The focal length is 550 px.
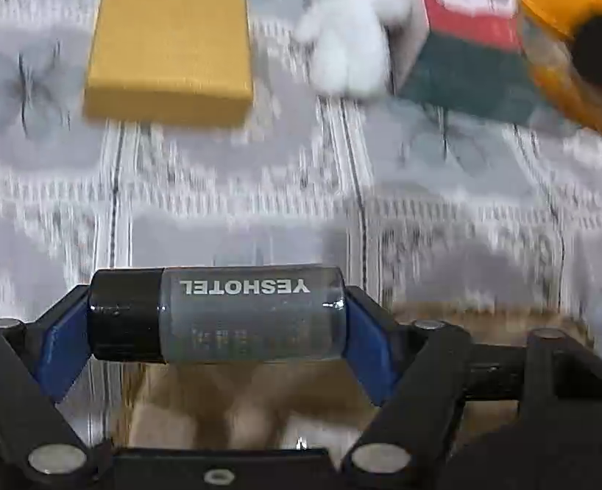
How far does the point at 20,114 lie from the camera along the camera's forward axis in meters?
0.27

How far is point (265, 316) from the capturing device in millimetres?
131

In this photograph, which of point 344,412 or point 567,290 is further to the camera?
point 567,290

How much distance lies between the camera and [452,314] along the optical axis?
265mm

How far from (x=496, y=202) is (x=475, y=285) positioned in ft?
0.18

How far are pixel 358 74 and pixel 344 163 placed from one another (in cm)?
5.6

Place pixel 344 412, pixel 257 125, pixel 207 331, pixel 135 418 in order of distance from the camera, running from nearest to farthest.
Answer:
1. pixel 207 331
2. pixel 135 418
3. pixel 344 412
4. pixel 257 125

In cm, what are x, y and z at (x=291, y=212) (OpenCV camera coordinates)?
(-0.5, -1.6, 27.6)

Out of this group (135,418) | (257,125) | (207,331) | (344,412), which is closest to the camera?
(207,331)

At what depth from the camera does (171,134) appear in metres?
0.28

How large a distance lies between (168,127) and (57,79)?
0.241 feet

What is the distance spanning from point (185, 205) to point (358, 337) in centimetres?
15.9

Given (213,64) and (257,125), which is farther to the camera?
(257,125)

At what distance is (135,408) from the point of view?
212 millimetres

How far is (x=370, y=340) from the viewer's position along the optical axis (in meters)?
0.12

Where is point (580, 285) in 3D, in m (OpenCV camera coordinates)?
(0.169, 0.029, 0.302)

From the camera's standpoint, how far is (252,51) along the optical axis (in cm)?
32.3

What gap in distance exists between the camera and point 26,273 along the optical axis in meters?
0.23

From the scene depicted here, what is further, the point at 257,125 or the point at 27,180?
the point at 257,125

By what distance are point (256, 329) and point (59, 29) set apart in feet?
0.87

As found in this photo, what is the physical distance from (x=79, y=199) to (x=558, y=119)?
30.2 cm

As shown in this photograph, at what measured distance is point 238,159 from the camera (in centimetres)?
28.6

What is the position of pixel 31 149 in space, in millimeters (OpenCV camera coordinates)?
(-139, -48, 258)
